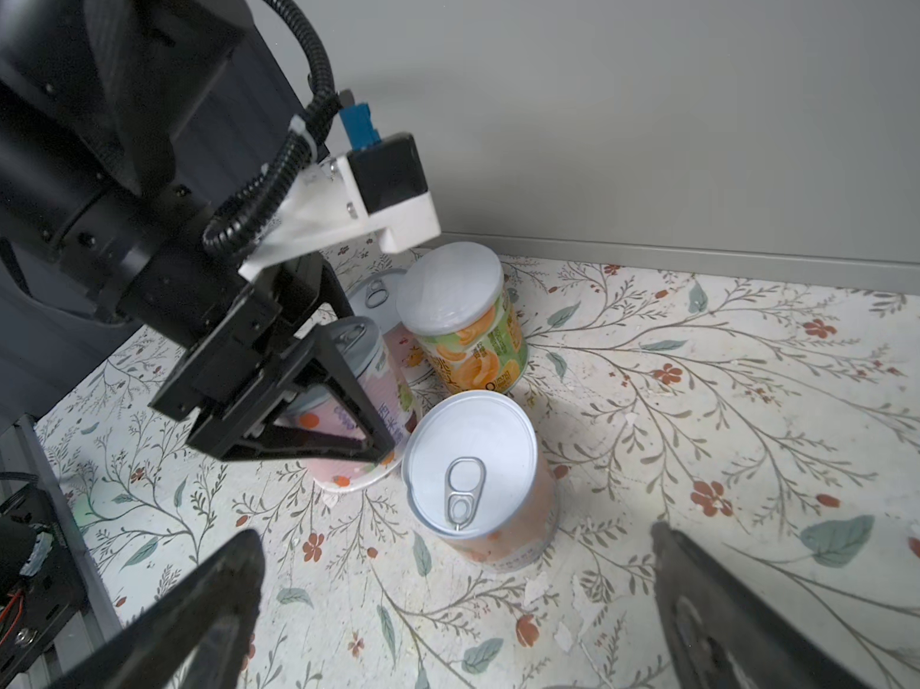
The left-right offset of the pink can near (369, 373) with respect to the end effector is 2 inches left.
The white-lidded mandarin can near (467, 335) is located 6 inches from the end effector's fingertips.
The depth of the orange pull-tab can near (473, 465) is 8 inches.
From where the picture was taken, the pink can near (369, 373) is about 8 inches away.
